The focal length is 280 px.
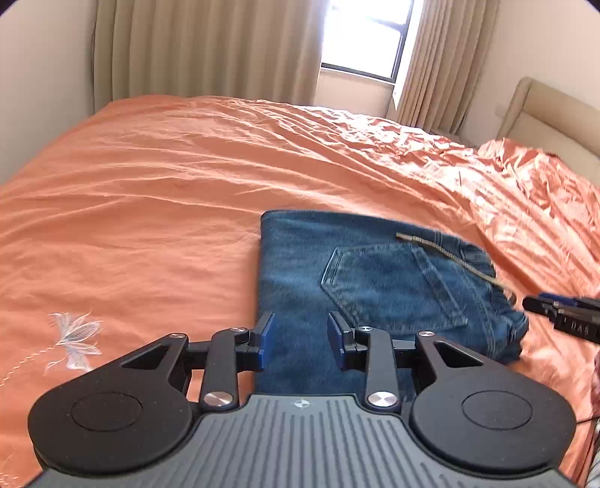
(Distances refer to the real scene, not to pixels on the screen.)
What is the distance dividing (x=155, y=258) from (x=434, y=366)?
1.060 ft

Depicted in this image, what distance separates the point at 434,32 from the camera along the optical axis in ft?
4.161

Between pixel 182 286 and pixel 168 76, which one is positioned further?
pixel 168 76

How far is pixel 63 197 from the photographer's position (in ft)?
1.108

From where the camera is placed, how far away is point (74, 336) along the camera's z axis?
0.678ft

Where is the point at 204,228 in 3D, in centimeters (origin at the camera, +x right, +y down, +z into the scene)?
(-12.8, -3.0, 37.1)

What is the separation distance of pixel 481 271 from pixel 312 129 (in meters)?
0.634

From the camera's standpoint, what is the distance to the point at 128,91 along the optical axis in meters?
1.254

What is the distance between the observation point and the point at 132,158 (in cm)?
47.2

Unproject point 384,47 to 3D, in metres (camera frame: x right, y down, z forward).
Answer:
(0.614, -1.449, 1.561)

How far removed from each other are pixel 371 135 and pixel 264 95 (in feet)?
3.014

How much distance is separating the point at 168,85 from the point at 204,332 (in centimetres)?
161.3

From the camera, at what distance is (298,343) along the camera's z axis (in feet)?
0.769

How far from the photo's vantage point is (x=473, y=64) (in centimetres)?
147.7

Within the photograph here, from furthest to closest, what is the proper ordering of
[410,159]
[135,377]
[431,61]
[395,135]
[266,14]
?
[431,61] → [266,14] → [395,135] → [410,159] → [135,377]

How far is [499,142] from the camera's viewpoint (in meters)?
1.113

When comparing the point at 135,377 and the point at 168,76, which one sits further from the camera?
the point at 168,76

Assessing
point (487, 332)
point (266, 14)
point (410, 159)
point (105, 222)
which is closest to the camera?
point (487, 332)

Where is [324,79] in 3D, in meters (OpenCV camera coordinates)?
(0.161, -1.091, 1.560)

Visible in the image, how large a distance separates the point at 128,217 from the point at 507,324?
51.4 centimetres

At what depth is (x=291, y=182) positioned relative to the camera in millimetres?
504

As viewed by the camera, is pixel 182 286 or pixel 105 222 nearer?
pixel 182 286

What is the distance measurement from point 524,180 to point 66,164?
1496 millimetres
